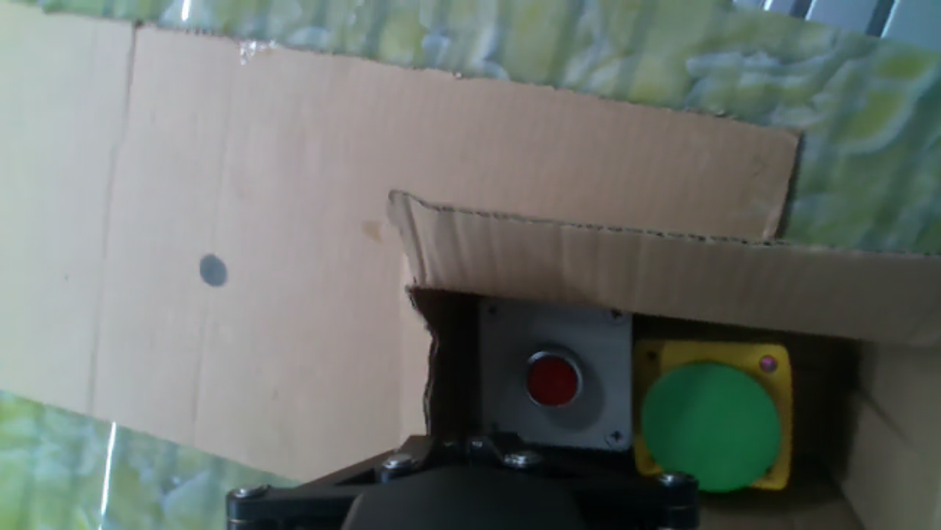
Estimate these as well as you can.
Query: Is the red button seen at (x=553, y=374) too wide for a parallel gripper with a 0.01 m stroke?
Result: Yes
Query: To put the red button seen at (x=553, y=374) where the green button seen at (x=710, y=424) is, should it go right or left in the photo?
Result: Right
